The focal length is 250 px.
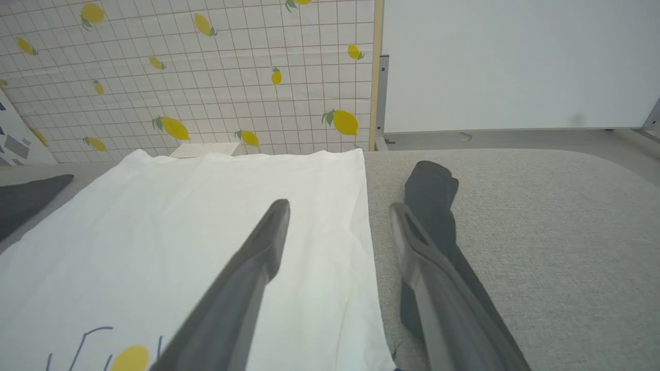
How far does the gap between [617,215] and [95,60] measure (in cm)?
120.4

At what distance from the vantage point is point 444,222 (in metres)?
0.214

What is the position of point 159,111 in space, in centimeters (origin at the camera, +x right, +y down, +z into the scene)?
(-57.4, -25.4, 84.6)

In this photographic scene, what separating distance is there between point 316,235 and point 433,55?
88.7 centimetres

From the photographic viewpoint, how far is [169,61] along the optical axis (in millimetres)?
749

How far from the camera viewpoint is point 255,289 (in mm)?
70

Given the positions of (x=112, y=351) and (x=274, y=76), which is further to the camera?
(x=274, y=76)

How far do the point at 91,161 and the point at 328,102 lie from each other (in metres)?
0.978

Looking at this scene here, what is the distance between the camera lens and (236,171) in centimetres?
33.2

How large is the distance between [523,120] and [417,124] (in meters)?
0.413

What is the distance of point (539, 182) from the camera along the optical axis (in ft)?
0.941

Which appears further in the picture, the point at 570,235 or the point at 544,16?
the point at 544,16

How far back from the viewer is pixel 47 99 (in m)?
0.831

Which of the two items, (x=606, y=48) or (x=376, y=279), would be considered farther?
(x=606, y=48)

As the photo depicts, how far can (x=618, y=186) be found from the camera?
283 mm

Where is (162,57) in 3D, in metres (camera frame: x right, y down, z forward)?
(-0.501, -0.385, 0.743)

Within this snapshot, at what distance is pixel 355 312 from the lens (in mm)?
170

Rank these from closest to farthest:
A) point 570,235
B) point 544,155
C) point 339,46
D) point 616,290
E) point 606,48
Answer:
point 616,290
point 570,235
point 544,155
point 339,46
point 606,48

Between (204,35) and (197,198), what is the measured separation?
25.19 inches

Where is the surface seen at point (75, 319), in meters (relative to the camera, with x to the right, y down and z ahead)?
(-0.183, 0.096, 0.174)

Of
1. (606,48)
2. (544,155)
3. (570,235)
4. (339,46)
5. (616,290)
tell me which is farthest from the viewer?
(606,48)

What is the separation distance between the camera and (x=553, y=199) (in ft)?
0.855

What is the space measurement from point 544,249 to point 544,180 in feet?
0.407
